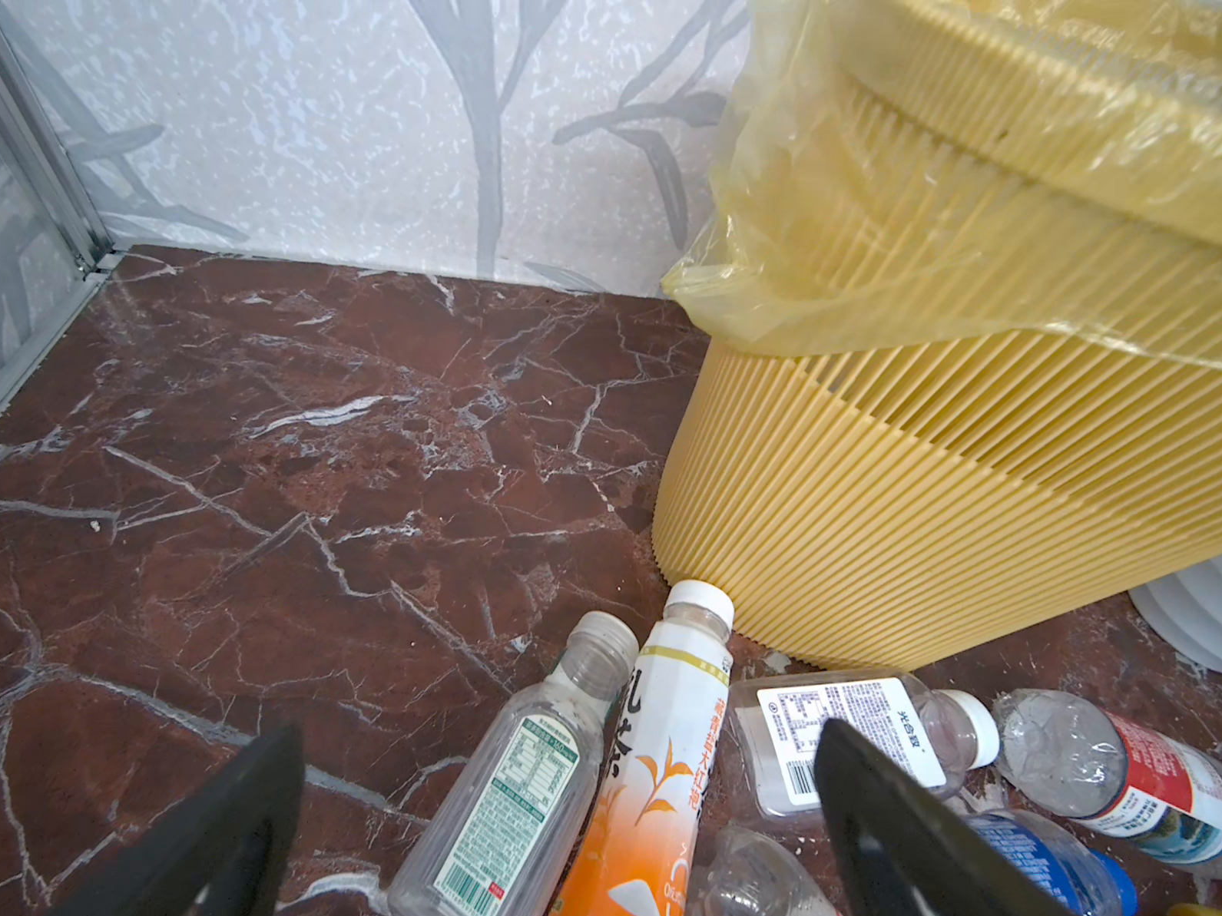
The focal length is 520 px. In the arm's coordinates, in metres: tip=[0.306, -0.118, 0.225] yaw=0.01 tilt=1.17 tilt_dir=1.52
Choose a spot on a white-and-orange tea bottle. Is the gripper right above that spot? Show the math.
White-and-orange tea bottle: pixel (629, 874)
Spot straight below the gripper: (492, 851)
Offset right in the picture ≈ 0.060 m
Offset up in the picture ≈ -0.007 m
Picture right, in the arm's axes = (cos(yaw), sin(yaw)) = (cos(0.01), sin(0.01)) = (1.000, 0.010)
Picture up, in the arm's axes = (-sin(yaw), cos(yaw)) = (-0.010, 1.000)
Move = offset right × picture right + offset up × picture up = 0.060 × (1.000, 0.010) + (-0.007) × (-0.010, 1.000) = (0.060, -0.006) m
Goal = tip + move = (0.306, -0.118) + (0.060, -0.006) = (0.366, -0.124) m
Length of the move = √(0.060² + (-0.006)²) = 0.060 m
Lined up (within 0.02 m)? 0.060 ≥ 0.02, so no
